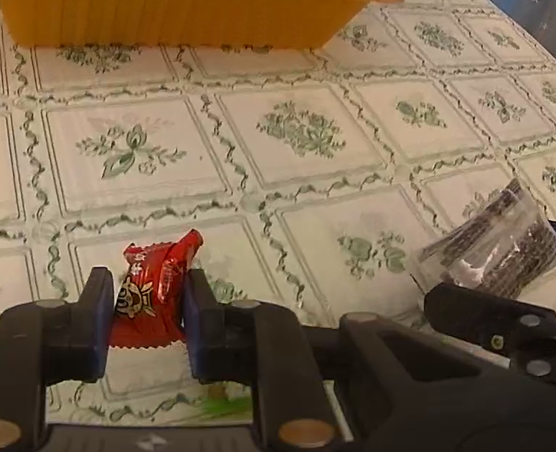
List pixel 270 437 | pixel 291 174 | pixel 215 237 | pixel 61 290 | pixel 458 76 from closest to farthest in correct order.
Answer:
pixel 270 437 < pixel 61 290 < pixel 215 237 < pixel 291 174 < pixel 458 76

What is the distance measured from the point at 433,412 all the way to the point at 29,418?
0.055 metres

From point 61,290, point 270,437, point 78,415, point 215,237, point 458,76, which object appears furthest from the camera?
point 458,76

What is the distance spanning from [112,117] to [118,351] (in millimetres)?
135

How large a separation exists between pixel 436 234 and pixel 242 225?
0.372 feet

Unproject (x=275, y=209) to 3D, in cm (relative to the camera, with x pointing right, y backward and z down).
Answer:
(-0.1, -27.1, -0.8)

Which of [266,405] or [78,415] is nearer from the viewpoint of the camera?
[266,405]

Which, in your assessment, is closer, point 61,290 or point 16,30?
point 61,290

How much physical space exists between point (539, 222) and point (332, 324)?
10.7cm

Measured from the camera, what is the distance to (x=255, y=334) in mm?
96

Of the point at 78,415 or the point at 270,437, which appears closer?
the point at 270,437

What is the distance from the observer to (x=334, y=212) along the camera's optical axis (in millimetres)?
282

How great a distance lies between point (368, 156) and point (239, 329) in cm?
23.1

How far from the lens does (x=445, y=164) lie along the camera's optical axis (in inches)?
13.28

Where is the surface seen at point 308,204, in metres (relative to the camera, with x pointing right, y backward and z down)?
(0.016, -0.280, -0.011)

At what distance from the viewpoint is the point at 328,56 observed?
1.227 feet

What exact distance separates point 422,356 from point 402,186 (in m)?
0.230

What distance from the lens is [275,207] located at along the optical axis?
10.71 inches

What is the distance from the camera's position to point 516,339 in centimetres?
16.1

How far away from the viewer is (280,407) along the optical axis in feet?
0.238

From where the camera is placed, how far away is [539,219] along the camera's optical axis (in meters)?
0.229

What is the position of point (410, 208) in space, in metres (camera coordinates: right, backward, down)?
(0.077, -0.302, -0.008)

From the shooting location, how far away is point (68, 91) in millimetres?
278
